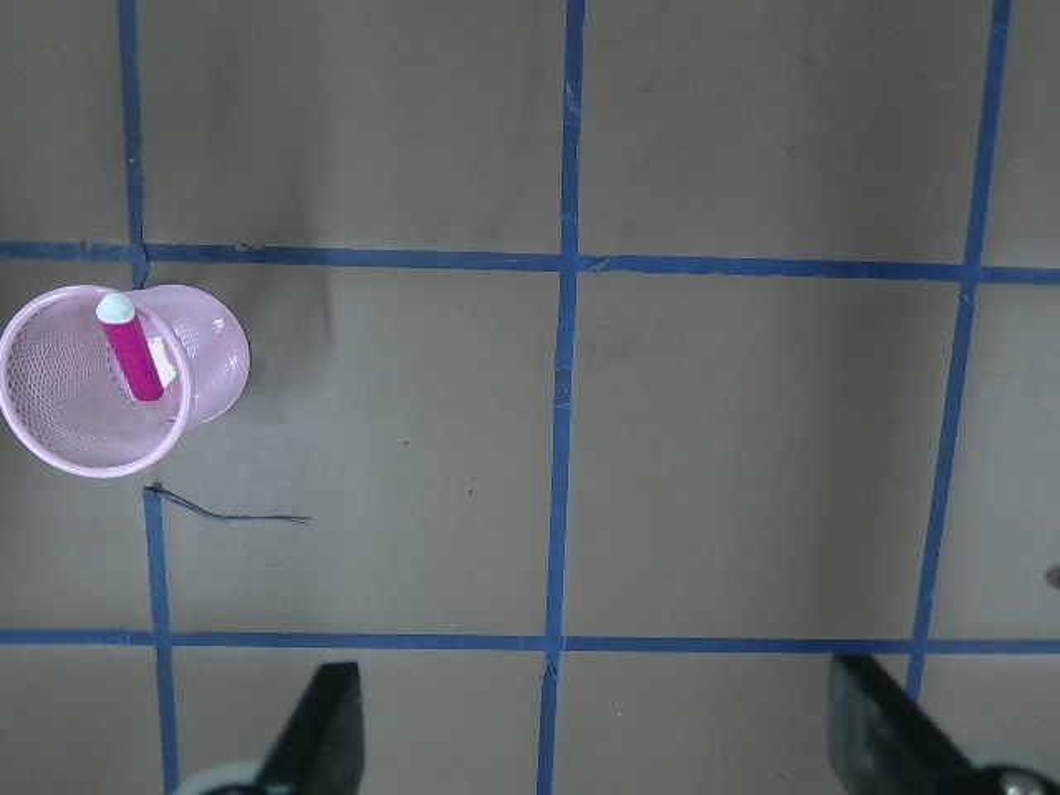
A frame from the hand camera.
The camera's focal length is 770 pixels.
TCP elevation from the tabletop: 31.2 cm
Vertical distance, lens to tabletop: 45.7 cm
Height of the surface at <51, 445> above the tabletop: 8.7 cm
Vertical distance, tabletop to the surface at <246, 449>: 0.0 cm
